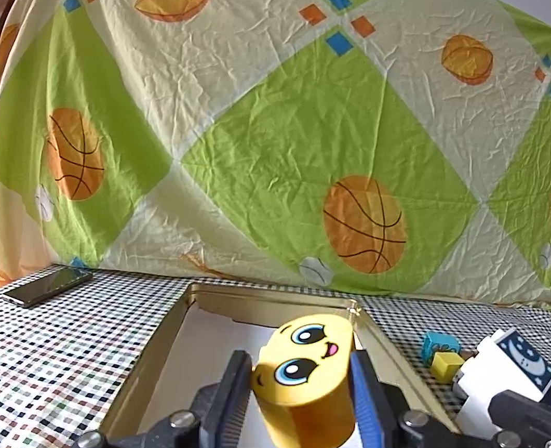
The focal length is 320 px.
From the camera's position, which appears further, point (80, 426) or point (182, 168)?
point (182, 168)

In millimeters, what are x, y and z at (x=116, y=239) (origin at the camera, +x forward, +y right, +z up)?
(486, -266, -17)

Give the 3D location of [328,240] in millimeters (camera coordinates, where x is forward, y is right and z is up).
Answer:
(503, 84, -26)

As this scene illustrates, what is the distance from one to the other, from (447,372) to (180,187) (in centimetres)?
45.8

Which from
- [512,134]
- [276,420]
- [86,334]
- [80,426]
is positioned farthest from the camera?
[512,134]

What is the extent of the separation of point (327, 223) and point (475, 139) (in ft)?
1.111

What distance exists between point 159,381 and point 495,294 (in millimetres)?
640

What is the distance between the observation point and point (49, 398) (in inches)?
6.77

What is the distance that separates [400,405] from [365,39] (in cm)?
56.3

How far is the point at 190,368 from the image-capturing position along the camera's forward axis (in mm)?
244

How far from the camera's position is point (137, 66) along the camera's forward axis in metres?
0.452

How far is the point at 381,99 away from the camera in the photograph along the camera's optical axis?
0.486 meters

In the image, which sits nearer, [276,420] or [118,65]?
[276,420]

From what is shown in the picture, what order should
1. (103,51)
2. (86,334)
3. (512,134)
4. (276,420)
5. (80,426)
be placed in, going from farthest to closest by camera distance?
(512,134), (103,51), (86,334), (80,426), (276,420)

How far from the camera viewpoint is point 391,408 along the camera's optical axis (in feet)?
0.241

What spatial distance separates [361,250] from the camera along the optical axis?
50.7 cm

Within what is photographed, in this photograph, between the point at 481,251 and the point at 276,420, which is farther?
the point at 481,251

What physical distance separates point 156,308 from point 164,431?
13.89 inches

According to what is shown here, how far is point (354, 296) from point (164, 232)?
1.132 ft

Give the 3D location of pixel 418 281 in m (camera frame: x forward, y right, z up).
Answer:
(0.525, 0.258, -0.098)

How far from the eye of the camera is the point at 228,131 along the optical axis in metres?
0.476

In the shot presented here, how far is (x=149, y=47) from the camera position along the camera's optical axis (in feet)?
1.463

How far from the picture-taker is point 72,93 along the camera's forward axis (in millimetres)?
442
